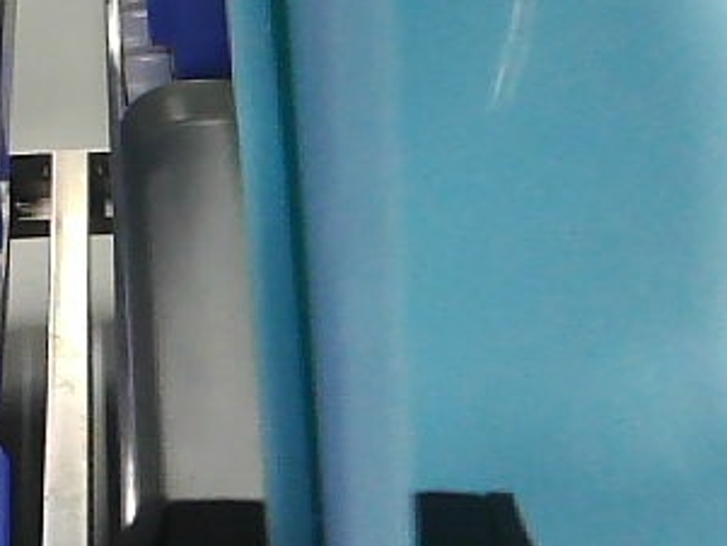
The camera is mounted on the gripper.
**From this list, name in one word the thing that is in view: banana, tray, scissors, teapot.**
Tray

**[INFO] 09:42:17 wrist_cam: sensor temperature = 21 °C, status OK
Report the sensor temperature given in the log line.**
21 °C

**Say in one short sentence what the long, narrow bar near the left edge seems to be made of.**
It seems to be made of metal.

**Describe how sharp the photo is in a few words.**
Soft and somewhat blurry

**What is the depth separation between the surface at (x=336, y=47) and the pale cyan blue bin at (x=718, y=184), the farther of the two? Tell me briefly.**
It's 12.8 cm farther away.

